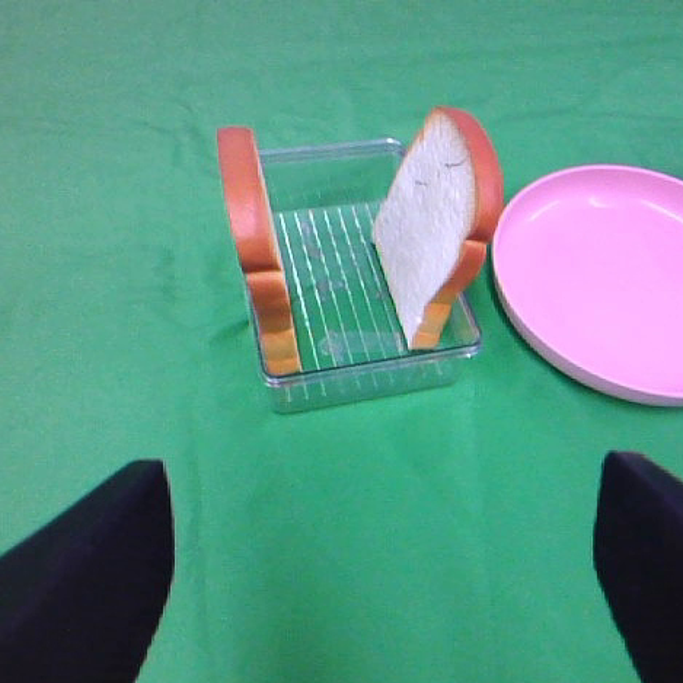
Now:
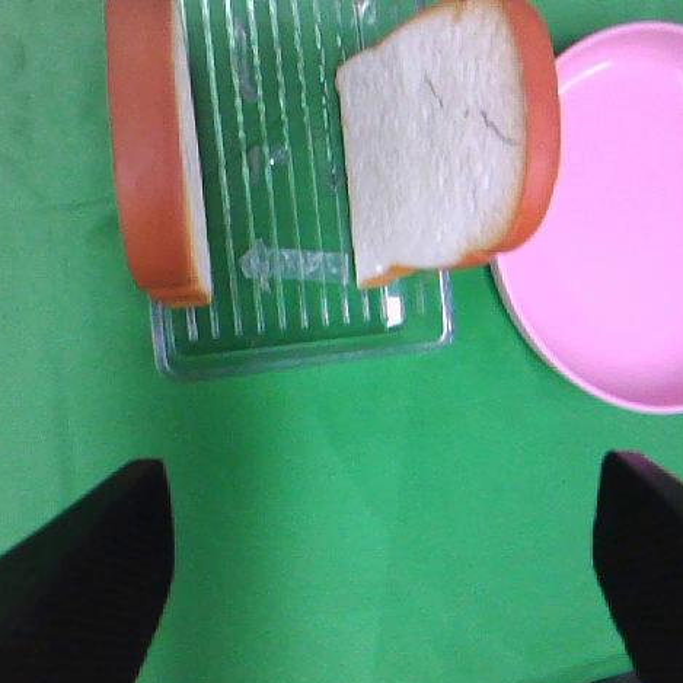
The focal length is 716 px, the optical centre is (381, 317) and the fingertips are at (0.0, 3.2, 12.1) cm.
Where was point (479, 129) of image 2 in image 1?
[446, 174]
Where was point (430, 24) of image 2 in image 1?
[410, 154]
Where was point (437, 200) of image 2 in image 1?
[438, 235]
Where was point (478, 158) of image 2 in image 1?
[450, 188]
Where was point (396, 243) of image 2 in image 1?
[424, 289]
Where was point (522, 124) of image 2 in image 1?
[465, 148]
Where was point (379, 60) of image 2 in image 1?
[390, 200]
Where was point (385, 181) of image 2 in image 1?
[409, 261]
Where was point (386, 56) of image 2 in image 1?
[393, 193]
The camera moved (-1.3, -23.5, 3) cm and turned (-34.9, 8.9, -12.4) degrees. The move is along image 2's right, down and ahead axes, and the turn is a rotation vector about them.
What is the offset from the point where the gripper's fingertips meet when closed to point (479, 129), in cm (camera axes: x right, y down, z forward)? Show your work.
Match in image 1: (446, 174)
Lens distortion: small
Corrected for the turn = (446, 174) rotated by (34.9, -8.9, 12.4) degrees = (437, -407)
Disparity in y = -407 - 129 = -536 px
Pixels from centre = -407 - 317 = -724 px
Depth = (focal length * move down - pixels from centre * move ahead) / disparity = (716 * (-23.5) - (-724) * 3) / (-536) = (-16826 - (-2172)) / (-536) = -14654 / (-536) = 27.3 cm
Right of the camera = (x - centre x) * depth / focal length = (479 - 381) * 27.3 / 716 = 3.7 cm
Down from the camera = (y - centre y) * depth / focal length = (129 - 317) * 27.3 / 716 = -7.2 cm
Offset = (right, down, depth) - fingertips = (3.7, -7.2, 27.3) - (0.0, 3.2, 12.1) = (3.7, -10.4, 15.2) cm
Between the fingers? no
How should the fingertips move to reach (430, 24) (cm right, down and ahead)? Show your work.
Match in image 1: (410, 154)
Lens distortion: small
Corrected for the turn = (410, 154) rotated by (34.9, -8.9, 12.4) degrees = (396, -465)
Disparity in y = -465 - 24 = -489 px
Pixels from centre = -465 - 317 = -782 px
Depth = (focal length * move down - pixels from centre * move ahead) / disparity = (716 * (-23.5) - (-782) * 3) / (-489) = (-16826 - (-2346)) / (-489) = -14480 / (-489) = 29.6 cm
Right of the camera = (x - centre x) * depth / focal length = (430 - 381) * 29.6 / 716 = 2.0 cm
Down from the camera = (y - centre y) * depth / focal length = (24 - 317) * 29.6 / 716 = -12.1 cm
Offset = (right, down, depth) - fingertips = (2.0, -12.1, 29.6) - (0.0, 3.2, 12.1) = (2.0, -15.3, 17.5) cm
Between the fingers? no
